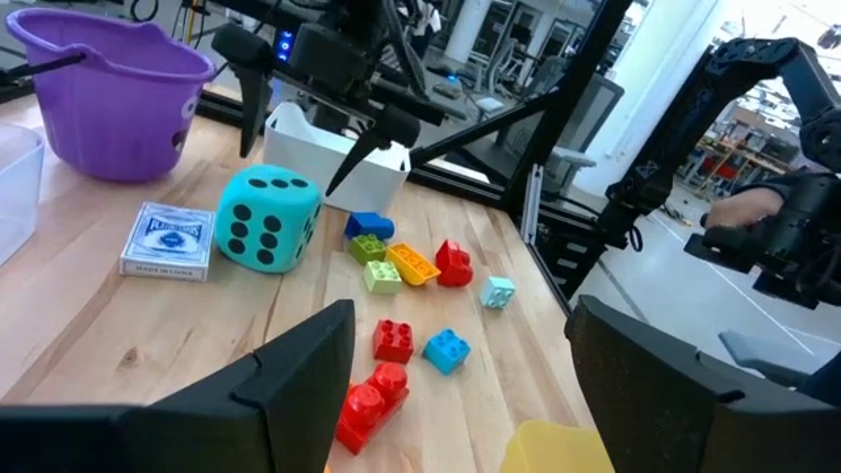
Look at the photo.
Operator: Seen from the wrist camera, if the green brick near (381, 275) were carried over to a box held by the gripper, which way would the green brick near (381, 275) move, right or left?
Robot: right
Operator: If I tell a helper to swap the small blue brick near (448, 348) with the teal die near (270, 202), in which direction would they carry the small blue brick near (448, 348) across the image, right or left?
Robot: left
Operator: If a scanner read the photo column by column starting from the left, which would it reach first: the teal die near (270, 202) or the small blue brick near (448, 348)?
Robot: the teal die
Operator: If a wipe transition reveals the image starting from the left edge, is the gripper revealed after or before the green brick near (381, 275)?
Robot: after
